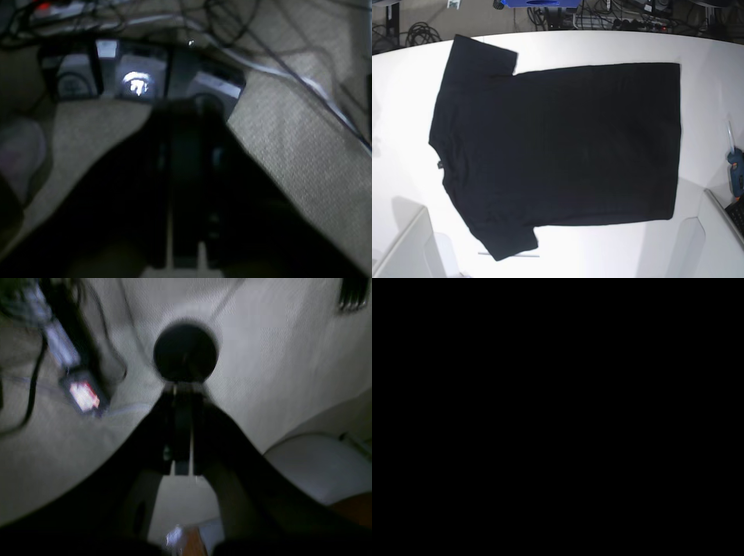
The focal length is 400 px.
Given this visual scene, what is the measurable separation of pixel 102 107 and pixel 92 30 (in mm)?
144

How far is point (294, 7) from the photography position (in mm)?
651

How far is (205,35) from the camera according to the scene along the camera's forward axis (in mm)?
683

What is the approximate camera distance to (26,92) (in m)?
0.747

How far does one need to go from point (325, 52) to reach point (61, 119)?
49.9cm

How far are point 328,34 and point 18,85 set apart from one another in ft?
1.849

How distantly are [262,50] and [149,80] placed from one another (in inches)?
7.98

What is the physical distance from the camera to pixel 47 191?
0.842m

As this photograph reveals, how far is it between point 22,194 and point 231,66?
0.479 metres

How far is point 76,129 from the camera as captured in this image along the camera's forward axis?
77.2 cm

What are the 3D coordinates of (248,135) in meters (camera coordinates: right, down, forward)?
(0.118, -0.008, 0.761)

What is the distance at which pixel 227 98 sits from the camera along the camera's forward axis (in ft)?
2.257

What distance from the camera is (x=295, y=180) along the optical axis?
78.4 cm

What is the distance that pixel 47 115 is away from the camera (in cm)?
76.1

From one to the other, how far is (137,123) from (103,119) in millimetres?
66

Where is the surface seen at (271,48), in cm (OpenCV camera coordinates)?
(14.5, -15.6, 68.3)

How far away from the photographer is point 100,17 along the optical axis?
0.669m

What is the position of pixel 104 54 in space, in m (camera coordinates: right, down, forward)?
(-0.142, -0.149, 0.686)
